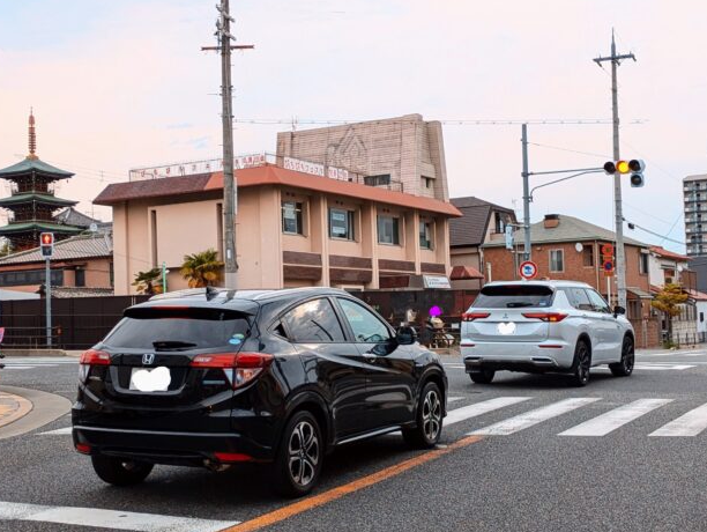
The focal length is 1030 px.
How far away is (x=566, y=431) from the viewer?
11.3 meters

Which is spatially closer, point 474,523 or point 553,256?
point 474,523

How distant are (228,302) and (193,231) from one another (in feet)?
120

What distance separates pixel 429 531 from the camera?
6.69 metres

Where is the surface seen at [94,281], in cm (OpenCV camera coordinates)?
(-1409, 85, 5644)

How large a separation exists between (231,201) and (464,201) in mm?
40071

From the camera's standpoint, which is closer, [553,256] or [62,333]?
[62,333]

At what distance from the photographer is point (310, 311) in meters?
8.67

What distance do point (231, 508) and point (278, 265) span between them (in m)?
35.0

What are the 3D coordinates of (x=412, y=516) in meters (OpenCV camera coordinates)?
(0.41, 1.73, 7.14)

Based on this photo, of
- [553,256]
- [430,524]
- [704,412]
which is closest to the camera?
[430,524]

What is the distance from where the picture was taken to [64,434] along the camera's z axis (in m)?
11.8

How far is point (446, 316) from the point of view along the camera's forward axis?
38.9 m

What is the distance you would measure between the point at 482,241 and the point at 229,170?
1432 inches

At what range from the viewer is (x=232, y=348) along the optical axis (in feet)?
25.1

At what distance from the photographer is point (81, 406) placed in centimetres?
809

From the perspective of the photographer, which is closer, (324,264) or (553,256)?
(324,264)

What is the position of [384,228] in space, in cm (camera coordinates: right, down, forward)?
(150, -183, 5032)

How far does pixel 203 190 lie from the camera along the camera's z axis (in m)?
43.4

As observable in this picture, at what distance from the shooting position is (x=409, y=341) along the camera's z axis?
33.0ft

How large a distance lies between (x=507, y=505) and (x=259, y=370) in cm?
205

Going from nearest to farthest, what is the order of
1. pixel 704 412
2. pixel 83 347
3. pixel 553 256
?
pixel 704 412
pixel 83 347
pixel 553 256

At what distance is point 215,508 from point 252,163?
35529 millimetres
